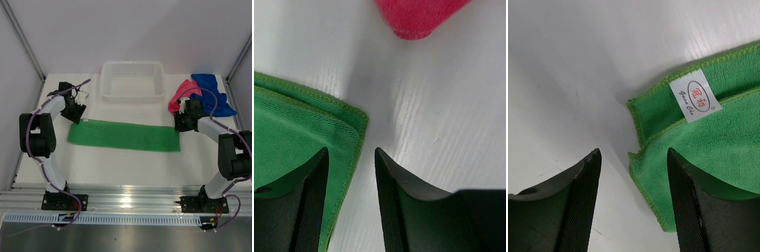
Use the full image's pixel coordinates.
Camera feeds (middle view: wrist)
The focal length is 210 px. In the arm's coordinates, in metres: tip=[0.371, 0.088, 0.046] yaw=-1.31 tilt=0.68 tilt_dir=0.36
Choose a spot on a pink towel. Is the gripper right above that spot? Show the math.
Pink towel: at (420, 16)
Where the gripper would land: (351, 140)
Gap right in the picture: about 0.048 m
Gap up in the picture: about 0.091 m
Picture right, in the arm's axes = (cos(yaw), sin(yaw)) = (cos(-1.31), sin(-1.31)) = (0.258, -0.966)
Picture up, in the arm's axes = (-sin(yaw), cos(yaw)) = (0.966, 0.258)
Move = gap right * picture right + gap up * picture up = 0.048 * (0.258, -0.966) + 0.091 * (0.966, 0.258) = (0.100, -0.023) m
New position = tip + move = (0.371, 0.088) + (0.100, -0.023) = (0.471, 0.065) m
Length of the move = sqrt(0.100^2 + (-0.023)^2) = 0.103 m
Lined up (within 0.02 m)? 0.103 >= 0.02, so no
